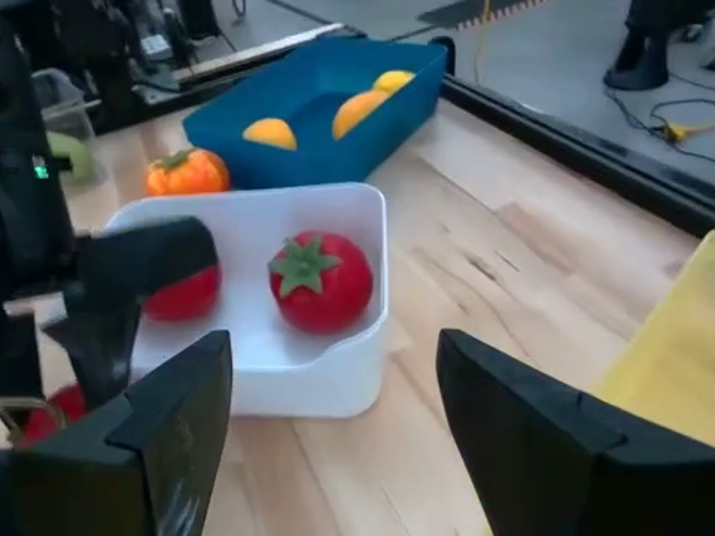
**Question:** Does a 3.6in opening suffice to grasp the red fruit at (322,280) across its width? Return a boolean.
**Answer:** true

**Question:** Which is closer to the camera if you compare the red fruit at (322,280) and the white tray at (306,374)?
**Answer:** the white tray

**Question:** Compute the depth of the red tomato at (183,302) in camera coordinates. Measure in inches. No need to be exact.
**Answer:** 13in

